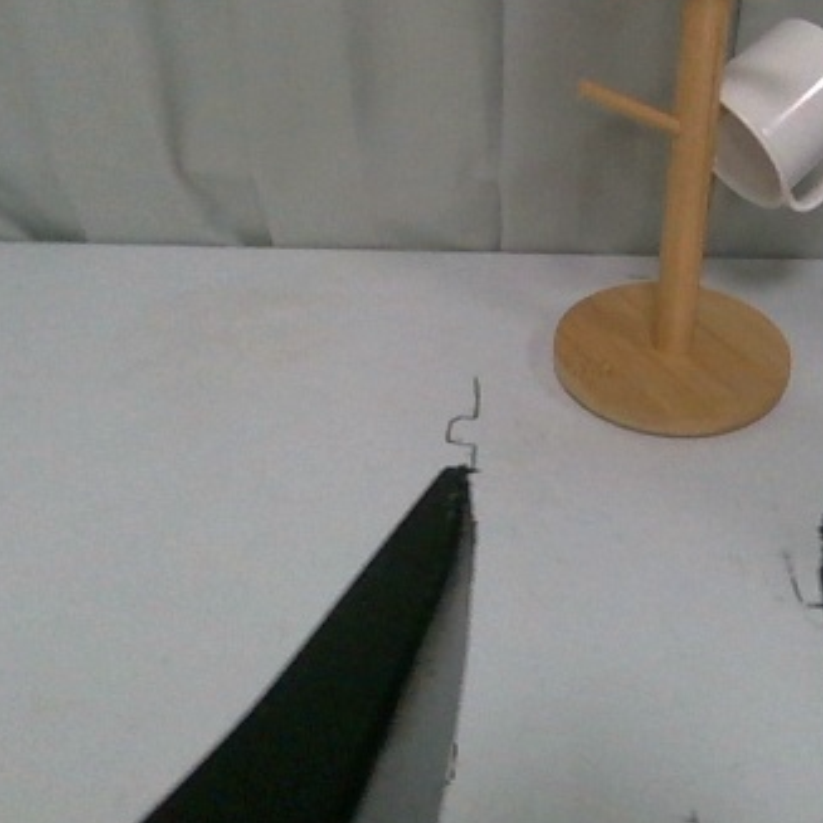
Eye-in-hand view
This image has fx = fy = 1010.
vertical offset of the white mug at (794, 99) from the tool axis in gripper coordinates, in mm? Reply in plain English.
In the end effector's frame, the vertical correction needed to align with the white mug at (794, 99) is 97 millimeters down.
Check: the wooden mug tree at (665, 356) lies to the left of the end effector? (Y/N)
N
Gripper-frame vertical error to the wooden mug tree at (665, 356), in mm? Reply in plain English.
The up/down offset of the wooden mug tree at (665, 356) from the tool axis, in the end effector's frame, is 235 millimeters down.
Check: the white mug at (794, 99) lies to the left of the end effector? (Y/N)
N
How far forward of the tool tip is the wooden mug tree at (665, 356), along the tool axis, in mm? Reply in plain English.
Moving straight along its axis, the tool tip reaches the level of the wooden mug tree at (665, 356) after 353 millimeters.
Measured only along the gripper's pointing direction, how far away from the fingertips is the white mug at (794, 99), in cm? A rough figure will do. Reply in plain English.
Moving straight along its axis, the tool tip reaches the level of the white mug at (794, 99) after 36 centimeters.
